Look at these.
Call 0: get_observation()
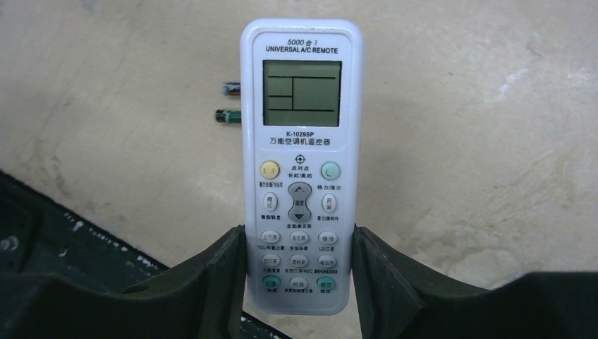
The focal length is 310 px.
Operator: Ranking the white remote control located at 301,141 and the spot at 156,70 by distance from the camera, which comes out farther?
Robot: the spot at 156,70
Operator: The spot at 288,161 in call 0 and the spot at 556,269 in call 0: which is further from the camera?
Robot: the spot at 556,269 in call 0
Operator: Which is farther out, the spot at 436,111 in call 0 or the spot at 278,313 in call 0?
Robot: the spot at 436,111 in call 0
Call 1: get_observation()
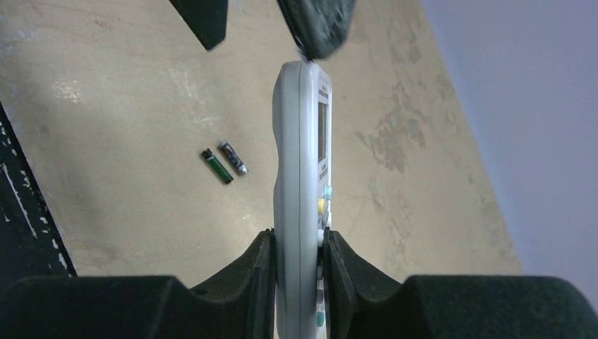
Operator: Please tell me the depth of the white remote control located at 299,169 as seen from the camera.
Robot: 11.7 centimeters
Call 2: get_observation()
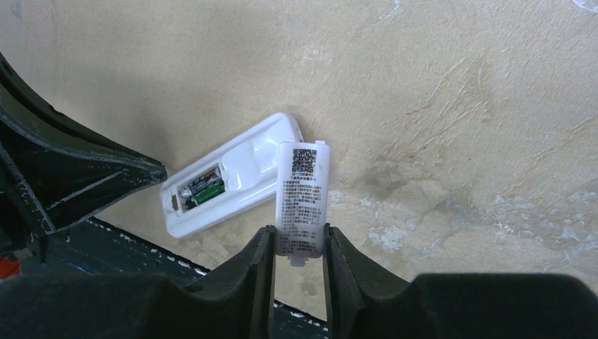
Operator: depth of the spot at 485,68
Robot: 16.2 centimeters
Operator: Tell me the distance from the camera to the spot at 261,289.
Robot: 8.4 centimeters
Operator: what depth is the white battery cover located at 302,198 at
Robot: 14.3 centimeters
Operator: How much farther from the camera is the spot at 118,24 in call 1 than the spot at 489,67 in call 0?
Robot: 10.5 centimeters
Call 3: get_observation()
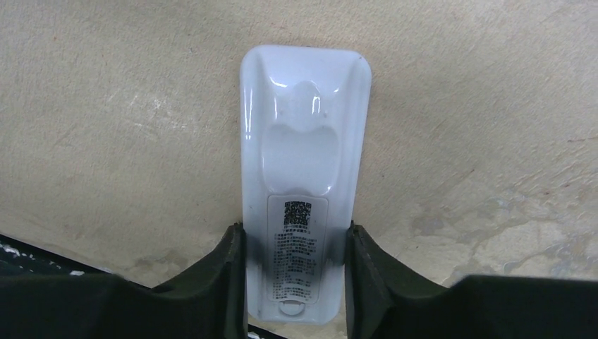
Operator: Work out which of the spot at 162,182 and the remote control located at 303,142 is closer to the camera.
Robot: the remote control located at 303,142
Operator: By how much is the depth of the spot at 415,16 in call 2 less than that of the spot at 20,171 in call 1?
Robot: 6.9 centimeters
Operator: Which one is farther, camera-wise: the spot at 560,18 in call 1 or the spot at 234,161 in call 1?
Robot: the spot at 560,18 in call 1
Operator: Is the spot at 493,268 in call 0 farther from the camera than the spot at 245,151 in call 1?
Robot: no
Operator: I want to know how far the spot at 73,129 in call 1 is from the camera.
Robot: 26.3 centimeters
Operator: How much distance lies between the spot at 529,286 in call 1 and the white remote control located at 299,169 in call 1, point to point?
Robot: 8.9 centimeters
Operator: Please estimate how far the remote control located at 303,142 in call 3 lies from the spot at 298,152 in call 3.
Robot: 0.4 centimeters
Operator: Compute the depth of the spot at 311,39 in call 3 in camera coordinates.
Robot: 12.1 centimeters
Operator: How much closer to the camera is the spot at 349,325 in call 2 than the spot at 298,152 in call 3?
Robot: 4.7 centimeters
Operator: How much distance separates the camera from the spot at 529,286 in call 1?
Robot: 3.3 centimeters
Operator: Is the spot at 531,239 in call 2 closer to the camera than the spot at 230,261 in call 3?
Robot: no
